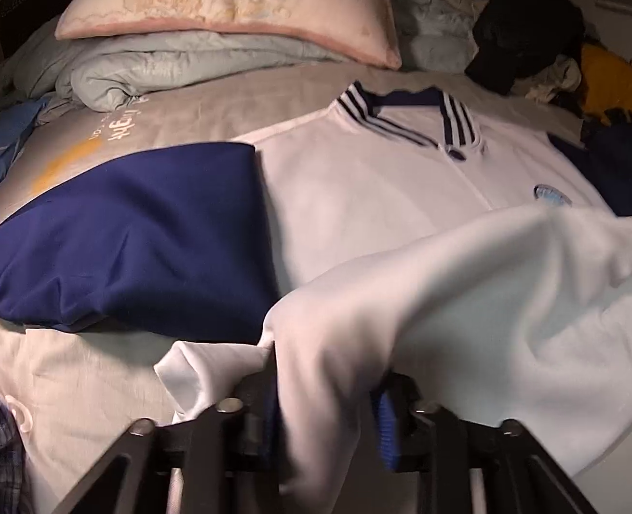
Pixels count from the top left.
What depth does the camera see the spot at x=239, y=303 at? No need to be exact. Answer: 145 millimeters
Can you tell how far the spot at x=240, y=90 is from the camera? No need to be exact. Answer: 387 millimeters
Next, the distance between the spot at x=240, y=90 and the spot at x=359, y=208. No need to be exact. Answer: 310 millimeters
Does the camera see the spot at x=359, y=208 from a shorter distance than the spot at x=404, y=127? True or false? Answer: true
